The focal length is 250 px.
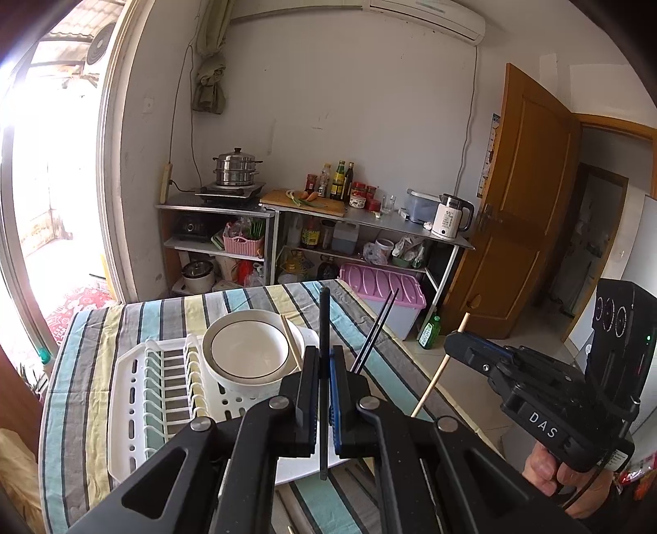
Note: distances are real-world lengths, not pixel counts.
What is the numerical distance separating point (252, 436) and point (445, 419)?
0.060m

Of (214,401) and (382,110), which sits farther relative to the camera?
(382,110)

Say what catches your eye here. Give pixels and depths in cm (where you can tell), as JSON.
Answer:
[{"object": "pink-lidded bin", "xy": [383, 293]}, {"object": "striped cloth", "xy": [82, 349]}, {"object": "white dish rack", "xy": [136, 394], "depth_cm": 29.1}, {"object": "wooden door", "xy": [513, 206], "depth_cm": 117.6}, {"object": "black chopstick", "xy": [376, 333]}, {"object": "white bowl", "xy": [246, 349], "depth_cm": 37.6}]

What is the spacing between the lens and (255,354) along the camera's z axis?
0.372 meters

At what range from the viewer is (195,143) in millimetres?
1377

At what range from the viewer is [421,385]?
1.413 feet

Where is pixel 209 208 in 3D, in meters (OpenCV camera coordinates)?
(-0.611, -0.418, 1.187)

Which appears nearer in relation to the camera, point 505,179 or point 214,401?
point 214,401

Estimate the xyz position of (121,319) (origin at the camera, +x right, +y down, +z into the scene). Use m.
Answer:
(-0.448, 0.069, 0.419)

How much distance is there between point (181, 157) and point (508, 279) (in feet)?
7.673

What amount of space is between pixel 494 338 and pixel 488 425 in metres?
0.890

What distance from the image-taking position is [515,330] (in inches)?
73.79

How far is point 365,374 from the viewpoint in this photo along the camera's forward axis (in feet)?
1.451

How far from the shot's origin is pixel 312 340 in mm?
476

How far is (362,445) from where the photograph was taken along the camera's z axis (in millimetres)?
65

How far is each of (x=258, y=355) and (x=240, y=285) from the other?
1377 millimetres

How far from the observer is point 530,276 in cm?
142.6

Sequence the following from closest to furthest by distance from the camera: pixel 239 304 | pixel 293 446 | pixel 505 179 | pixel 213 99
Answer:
pixel 293 446 → pixel 239 304 → pixel 505 179 → pixel 213 99
